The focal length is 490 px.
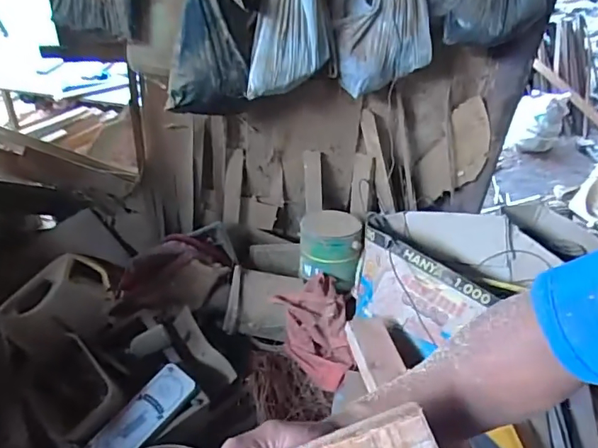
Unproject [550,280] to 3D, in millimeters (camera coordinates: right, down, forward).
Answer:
(189, 42, 367)

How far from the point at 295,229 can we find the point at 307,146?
0.313m

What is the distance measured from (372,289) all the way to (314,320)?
17.2cm

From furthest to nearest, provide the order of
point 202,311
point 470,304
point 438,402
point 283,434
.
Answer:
point 202,311 → point 470,304 → point 438,402 → point 283,434

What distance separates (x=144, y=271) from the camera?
1.401m

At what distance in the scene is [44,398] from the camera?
117.7 centimetres

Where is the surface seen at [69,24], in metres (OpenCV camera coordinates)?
(-0.518, -0.449, 1.100)

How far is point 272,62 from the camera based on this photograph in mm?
1224

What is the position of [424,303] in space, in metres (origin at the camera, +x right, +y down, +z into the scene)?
(0.308, 0.196, 1.203)

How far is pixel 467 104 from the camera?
152.1 centimetres

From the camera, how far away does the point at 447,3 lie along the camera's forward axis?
3.994 feet

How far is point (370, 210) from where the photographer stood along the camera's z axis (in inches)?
64.72

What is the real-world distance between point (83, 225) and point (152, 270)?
0.336 meters

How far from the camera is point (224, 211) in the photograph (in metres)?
1.631

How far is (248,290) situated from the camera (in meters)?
1.360

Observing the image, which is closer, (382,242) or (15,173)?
(382,242)

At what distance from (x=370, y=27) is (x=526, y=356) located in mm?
1013

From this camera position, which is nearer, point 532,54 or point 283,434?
point 283,434

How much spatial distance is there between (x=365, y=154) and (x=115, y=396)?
39.13 inches

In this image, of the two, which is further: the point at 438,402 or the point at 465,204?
the point at 465,204

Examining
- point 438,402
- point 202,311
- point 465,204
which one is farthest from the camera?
point 465,204

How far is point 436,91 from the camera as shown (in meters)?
1.482

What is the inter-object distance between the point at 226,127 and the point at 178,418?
80.4 centimetres
